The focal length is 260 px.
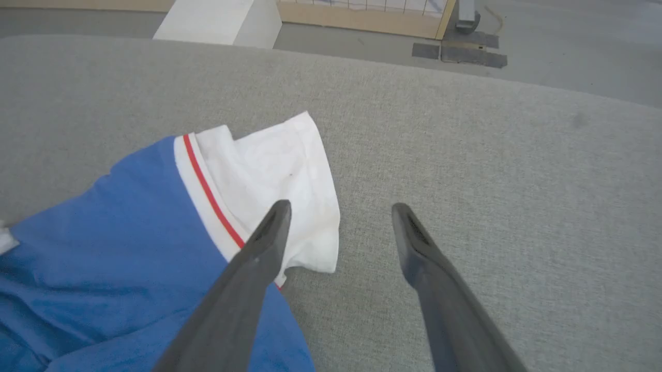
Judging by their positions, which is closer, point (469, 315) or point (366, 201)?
point (469, 315)

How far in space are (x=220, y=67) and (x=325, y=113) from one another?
130 mm

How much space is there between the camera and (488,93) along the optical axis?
23.2 cm

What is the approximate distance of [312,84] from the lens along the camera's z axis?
9.67 inches

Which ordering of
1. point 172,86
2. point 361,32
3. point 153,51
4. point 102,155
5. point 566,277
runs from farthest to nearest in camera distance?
1. point 361,32
2. point 153,51
3. point 172,86
4. point 102,155
5. point 566,277

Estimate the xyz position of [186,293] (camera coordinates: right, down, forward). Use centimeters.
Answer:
(-9.4, 7.1, 16.2)

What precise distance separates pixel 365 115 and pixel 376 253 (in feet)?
0.394

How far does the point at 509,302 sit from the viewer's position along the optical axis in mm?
164

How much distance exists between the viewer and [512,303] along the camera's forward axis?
16.4cm

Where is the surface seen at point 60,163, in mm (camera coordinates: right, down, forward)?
(-253, -19, 226)

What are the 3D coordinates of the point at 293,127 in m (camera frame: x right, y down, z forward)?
(-0.032, -0.048, 0.218)

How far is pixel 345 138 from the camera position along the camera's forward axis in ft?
0.708

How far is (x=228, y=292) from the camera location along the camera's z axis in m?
0.063

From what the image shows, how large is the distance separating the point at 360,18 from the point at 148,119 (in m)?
0.654

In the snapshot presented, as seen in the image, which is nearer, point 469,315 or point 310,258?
point 469,315

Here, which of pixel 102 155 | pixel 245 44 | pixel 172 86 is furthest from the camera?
pixel 245 44

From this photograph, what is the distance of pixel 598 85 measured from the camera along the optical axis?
633 millimetres

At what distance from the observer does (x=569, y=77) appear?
2.120 ft

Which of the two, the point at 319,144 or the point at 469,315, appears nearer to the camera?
the point at 469,315

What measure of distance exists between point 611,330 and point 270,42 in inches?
33.21

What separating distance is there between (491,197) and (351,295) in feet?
0.416

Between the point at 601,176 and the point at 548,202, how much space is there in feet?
0.183

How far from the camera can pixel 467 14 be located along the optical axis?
62.2 centimetres
